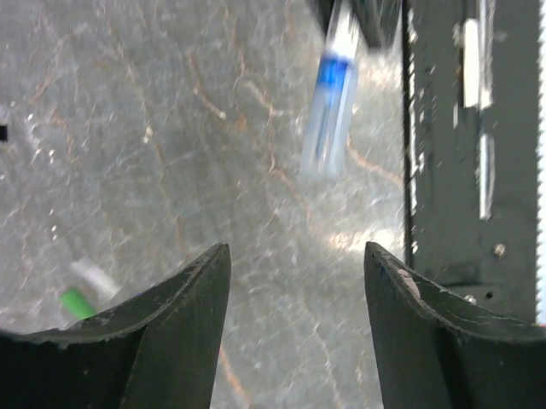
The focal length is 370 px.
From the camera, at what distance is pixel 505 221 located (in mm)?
307

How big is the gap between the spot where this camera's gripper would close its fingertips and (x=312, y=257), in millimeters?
168

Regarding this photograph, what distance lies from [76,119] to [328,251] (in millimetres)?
229

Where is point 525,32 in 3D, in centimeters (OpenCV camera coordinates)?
(21.3, -14.5, 29.3)

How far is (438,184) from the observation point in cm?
30.7

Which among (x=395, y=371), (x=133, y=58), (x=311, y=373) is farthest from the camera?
(x=311, y=373)

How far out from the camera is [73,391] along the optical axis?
54mm

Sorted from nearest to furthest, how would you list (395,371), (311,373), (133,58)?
(395,371), (133,58), (311,373)

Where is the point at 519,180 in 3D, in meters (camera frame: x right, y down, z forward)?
(0.215, -0.021, 0.304)

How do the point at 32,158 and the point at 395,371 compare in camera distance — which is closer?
the point at 395,371

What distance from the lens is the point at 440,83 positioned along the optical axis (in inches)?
11.81

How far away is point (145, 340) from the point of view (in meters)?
0.069

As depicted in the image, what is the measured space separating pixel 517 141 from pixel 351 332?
220 mm

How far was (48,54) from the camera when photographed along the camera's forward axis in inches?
11.75

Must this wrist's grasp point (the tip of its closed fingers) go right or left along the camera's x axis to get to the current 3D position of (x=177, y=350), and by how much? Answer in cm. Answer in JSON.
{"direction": "left", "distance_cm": 3.1}

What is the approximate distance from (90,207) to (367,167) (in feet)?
0.752

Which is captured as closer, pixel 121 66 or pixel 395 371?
pixel 395 371

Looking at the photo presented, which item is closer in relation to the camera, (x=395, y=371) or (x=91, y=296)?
(x=395, y=371)

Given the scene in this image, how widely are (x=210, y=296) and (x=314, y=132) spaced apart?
0.209 feet

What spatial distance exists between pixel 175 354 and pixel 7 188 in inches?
11.67

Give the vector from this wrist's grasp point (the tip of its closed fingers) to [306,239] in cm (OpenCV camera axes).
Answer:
(2.0, 1.0, 16.3)

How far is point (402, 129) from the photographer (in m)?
0.304

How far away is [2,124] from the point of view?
0.988 feet

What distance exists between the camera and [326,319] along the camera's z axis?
31.8cm

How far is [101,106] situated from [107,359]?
288 millimetres

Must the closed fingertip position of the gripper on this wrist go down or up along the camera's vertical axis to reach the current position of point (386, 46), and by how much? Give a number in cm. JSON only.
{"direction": "up", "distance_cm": 7.6}

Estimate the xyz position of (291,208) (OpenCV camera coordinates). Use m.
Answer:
(0.016, 0.003, 0.309)
